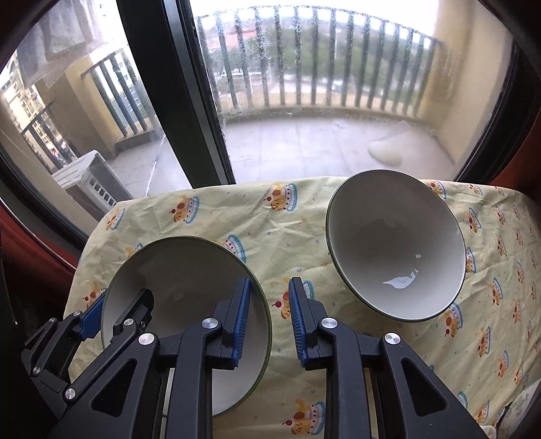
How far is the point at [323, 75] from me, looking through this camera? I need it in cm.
about 28.1 cm
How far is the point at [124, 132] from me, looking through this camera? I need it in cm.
about 164.1 cm
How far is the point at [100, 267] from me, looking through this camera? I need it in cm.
about 19.7 cm
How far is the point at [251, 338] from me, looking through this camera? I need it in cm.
about 11.7 cm
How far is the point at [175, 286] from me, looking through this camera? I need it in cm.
about 14.6 cm
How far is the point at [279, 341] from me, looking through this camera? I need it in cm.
about 16.0 cm
